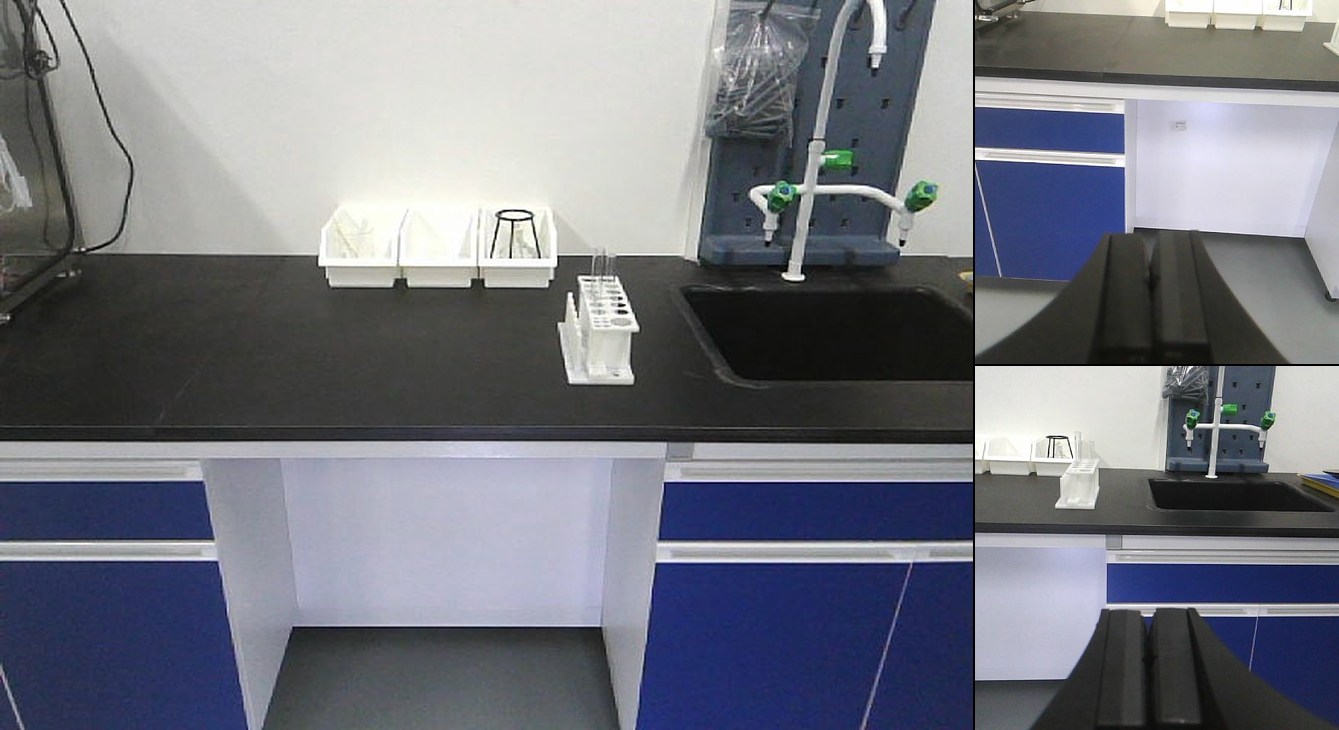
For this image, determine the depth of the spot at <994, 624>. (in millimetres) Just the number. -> 1279
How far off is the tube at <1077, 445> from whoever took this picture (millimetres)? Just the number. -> 1065
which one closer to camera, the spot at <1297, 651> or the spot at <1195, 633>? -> spot at <1195, 633>
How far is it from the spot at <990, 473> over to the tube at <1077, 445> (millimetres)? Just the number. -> 433
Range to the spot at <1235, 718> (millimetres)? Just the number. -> 68
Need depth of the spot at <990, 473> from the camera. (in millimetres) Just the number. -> 1308
